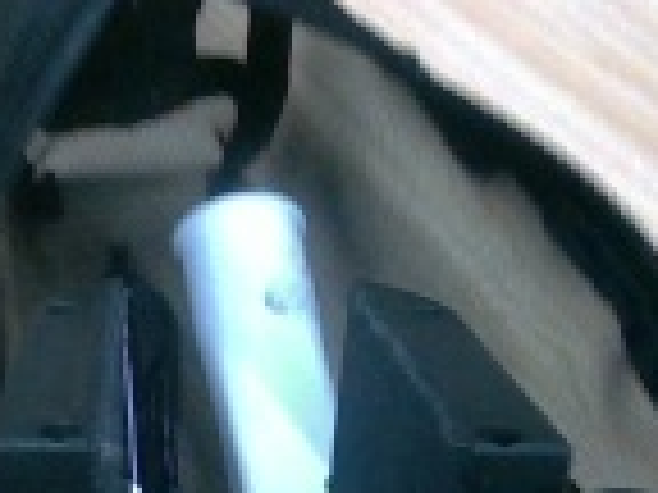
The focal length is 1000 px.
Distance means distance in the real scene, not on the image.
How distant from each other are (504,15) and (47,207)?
13.5cm

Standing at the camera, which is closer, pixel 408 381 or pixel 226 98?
pixel 408 381

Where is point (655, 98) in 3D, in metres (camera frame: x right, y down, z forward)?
(0.079, -0.036, 0.270)

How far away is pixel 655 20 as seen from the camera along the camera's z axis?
288mm

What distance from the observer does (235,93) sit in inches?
7.93

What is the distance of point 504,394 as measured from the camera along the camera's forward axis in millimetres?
85

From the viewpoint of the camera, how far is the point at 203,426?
0.184 meters

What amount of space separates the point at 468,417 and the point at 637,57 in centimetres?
21.7

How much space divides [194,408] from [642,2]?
0.178 m

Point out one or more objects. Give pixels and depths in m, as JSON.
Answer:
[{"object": "white tube", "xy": [276, 440], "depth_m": 0.165}]

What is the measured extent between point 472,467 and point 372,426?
19 millimetres

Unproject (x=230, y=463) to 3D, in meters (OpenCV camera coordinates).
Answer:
(-0.017, 0.037, 0.166)

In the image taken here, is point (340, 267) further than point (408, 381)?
Yes

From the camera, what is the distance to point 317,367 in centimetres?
17.3

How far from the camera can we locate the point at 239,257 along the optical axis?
7.16 inches

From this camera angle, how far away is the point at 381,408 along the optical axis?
0.092m

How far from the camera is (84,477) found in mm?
72
